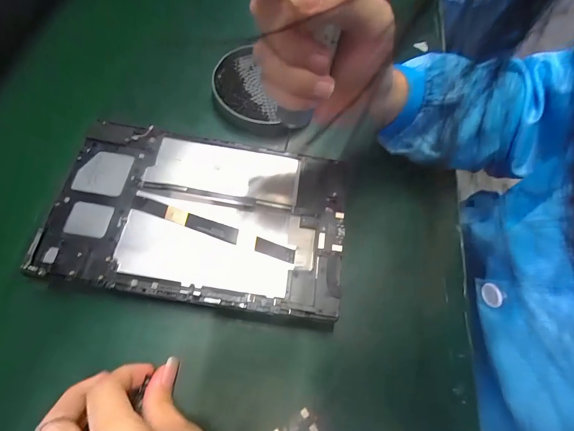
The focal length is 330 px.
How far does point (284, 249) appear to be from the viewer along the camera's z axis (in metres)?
0.275

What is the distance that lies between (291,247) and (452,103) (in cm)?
19.0

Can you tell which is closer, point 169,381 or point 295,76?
point 295,76

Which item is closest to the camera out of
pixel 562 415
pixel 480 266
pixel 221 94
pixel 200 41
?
pixel 562 415

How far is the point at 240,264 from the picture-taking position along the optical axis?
0.266 m

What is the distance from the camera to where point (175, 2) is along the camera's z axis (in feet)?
2.309

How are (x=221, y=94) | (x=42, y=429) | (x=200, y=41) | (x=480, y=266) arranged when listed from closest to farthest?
(x=42, y=429) → (x=480, y=266) → (x=221, y=94) → (x=200, y=41)

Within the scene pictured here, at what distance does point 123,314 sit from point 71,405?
88 millimetres

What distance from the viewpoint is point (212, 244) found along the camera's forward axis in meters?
0.272

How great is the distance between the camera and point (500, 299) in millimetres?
264

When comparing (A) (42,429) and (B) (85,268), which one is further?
(B) (85,268)

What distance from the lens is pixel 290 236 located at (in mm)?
280

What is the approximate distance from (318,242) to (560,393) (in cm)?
19.6

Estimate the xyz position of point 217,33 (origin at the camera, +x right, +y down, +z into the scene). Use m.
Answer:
(-0.170, -0.441, 0.793)

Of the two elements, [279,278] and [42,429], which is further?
[279,278]

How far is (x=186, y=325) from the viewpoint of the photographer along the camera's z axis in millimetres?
266

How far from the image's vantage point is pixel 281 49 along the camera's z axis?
0.623 ft

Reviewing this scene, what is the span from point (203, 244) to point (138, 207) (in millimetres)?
65

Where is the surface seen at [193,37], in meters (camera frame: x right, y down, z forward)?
(-0.236, -0.446, 0.818)

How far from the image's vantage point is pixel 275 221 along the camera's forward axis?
28.3cm

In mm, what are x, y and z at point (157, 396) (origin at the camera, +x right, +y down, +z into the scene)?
(-88, 123, 220)

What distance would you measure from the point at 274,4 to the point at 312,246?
0.176 meters

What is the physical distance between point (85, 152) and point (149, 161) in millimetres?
56
